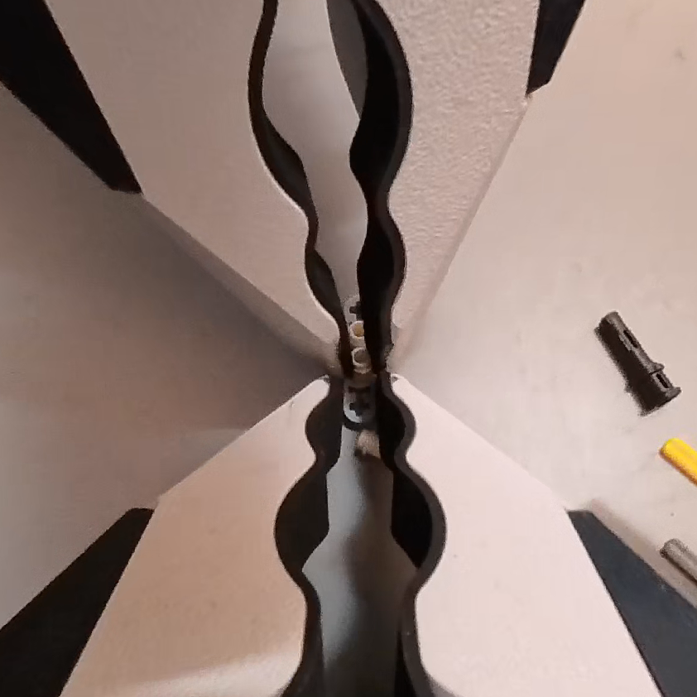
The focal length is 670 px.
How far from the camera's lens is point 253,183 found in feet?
0.334

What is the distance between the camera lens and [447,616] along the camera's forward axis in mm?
74

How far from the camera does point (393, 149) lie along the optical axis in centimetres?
10.3

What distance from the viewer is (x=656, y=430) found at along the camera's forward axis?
149 millimetres

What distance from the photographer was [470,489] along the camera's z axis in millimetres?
96

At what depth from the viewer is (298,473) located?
10.0 cm

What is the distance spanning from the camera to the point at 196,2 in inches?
3.34

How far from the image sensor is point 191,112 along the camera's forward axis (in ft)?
0.306

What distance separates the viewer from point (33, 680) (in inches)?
2.62
